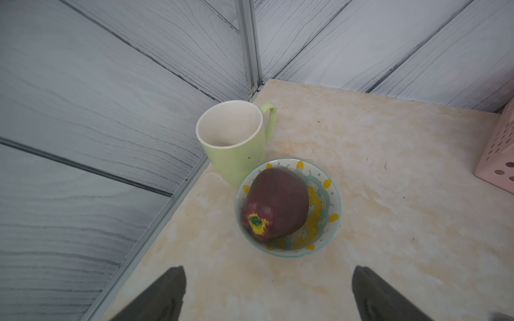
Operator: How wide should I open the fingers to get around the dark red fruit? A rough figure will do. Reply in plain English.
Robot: Just about 7 cm.
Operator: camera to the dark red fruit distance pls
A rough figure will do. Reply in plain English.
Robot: Looks like 17 cm.
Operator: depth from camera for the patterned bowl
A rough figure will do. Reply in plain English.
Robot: I'd estimate 20 cm.
